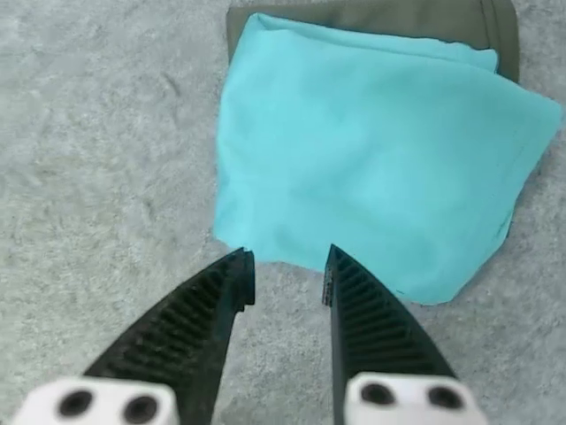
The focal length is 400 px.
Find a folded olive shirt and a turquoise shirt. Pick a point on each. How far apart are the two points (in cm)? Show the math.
Folded olive shirt: pixel (371, 18), depth: about 23.8 cm
Turquoise shirt: pixel (380, 150), depth: about 22.8 cm
Gap in the image plane: about 8.0 cm
Depth gap = 23.8 - 22.8 = 1.0 cm
Total distance = sqrt(gap in the image plane^2 + depth gap^2) = sqrt(8.0^2 + 1.0^2) = 8.1 cm
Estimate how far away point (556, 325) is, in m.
0.29
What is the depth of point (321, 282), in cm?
27.5
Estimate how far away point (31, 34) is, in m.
0.25
